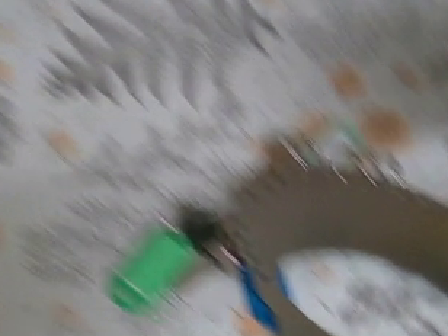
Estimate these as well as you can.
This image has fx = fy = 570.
the green key at pixel column 163, row 259 grasp width: 2.6 cm
the green key at pixel column 163, row 259 depth (from camera): 27.1 cm
the green key at pixel column 163, row 259 long side: 4.7 cm
